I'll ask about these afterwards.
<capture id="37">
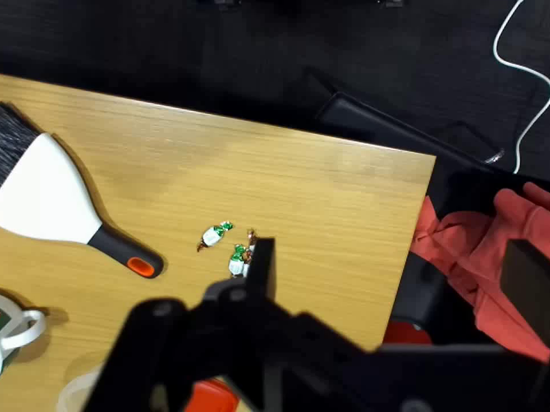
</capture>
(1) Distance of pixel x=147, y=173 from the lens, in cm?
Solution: 58.0 cm, roughly.
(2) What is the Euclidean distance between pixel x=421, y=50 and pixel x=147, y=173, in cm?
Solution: Somewhere around 96.5 cm.
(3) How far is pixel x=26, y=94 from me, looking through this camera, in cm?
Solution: Maybe 55.2 cm.
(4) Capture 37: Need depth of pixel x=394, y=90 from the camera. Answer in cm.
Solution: About 125.0 cm.
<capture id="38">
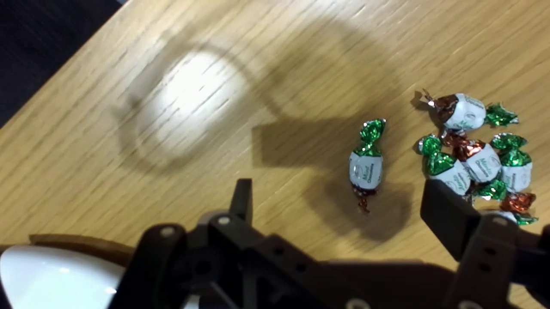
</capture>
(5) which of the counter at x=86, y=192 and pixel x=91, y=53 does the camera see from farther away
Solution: the counter at x=86, y=192
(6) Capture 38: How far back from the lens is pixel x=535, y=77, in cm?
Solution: Pixel x=535, y=77 sits about 19.3 cm away.
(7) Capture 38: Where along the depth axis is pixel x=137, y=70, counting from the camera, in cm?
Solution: The camera is 18.9 cm from pixel x=137, y=70.
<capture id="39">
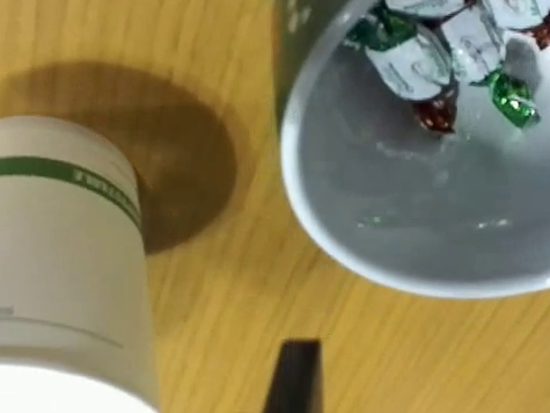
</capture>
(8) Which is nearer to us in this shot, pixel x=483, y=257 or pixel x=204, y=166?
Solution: It looks like pixel x=483, y=257 is nearer.
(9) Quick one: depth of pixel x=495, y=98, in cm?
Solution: Somewhere near 26.1 cm.
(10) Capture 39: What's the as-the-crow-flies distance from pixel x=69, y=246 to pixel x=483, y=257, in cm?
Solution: It's about 11.9 cm.
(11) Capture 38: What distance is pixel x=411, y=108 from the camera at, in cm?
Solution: It's roughly 19.8 cm from the lens.
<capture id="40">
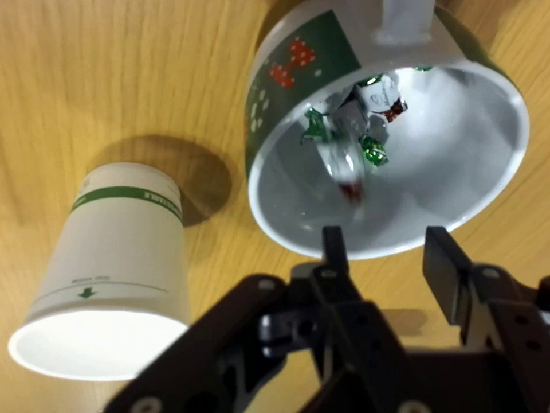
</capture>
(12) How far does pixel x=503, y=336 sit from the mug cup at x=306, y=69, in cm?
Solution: Estimated: 10.5 cm.
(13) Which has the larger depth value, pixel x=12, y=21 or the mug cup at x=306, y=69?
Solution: Pixel x=12, y=21 sits farther back.
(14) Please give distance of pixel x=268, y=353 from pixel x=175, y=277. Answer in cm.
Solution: About 12.4 cm.
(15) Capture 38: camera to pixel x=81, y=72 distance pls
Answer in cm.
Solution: Close to 19.0 cm.
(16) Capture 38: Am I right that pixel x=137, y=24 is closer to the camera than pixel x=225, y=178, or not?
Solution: Yes
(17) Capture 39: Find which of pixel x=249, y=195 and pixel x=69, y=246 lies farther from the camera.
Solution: Pixel x=249, y=195 is more distant.
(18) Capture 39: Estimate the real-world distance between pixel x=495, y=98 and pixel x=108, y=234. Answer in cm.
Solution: Looks like 12.6 cm.
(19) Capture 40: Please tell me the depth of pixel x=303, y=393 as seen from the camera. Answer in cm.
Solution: I'd say 78.3 cm.
